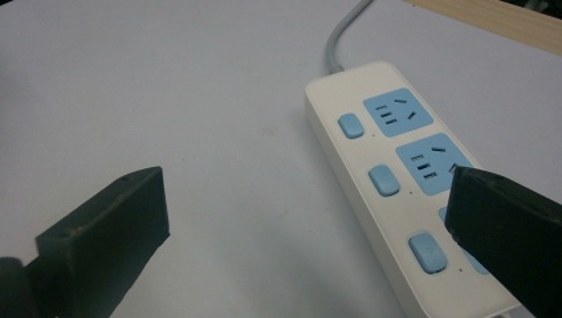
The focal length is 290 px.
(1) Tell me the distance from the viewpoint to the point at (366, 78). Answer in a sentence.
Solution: It's about 8.1 inches away.
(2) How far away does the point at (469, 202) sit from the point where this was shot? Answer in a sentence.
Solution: I'd estimate 3.2 inches.
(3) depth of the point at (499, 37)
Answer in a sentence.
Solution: It's 10.1 inches away.
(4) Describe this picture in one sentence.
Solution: A white power strip with light blue sockets and switches lies on a pale surface, with dark gripper fingers at the left and right edges.
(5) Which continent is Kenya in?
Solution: Kenya is in Africa.
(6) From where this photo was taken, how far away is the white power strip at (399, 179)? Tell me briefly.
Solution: About 6.3 inches.
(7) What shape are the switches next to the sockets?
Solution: They are rectangles with rounded corners.
